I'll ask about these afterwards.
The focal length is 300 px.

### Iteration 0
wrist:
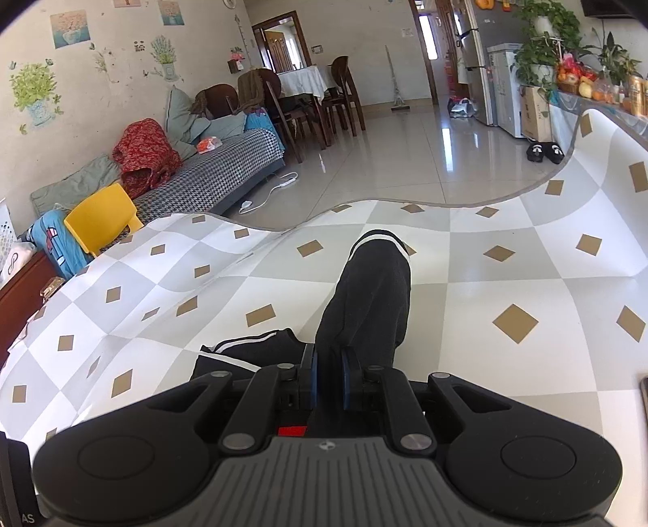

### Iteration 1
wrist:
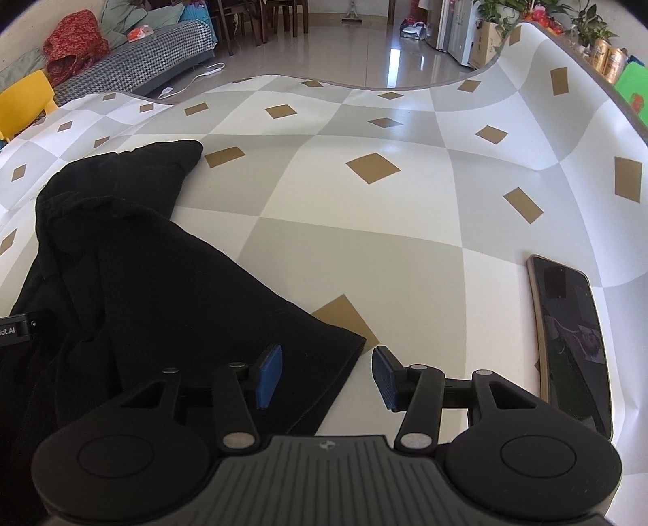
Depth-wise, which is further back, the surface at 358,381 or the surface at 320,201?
the surface at 320,201

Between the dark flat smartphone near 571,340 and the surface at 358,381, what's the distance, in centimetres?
17.1 centimetres

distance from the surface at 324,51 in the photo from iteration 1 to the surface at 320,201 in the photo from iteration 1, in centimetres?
223.6 centimetres

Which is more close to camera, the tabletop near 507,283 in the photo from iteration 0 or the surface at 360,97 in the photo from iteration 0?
the tabletop near 507,283 in the photo from iteration 0

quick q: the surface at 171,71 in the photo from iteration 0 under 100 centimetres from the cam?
no

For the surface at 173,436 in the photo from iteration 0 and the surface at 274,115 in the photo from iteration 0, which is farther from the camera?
the surface at 274,115 in the photo from iteration 0

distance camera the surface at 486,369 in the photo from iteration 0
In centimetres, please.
26.5 centimetres

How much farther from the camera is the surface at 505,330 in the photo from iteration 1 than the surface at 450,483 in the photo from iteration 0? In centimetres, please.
14.7 centimetres

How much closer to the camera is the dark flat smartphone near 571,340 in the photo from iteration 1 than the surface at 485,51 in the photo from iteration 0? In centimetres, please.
154.5 centimetres

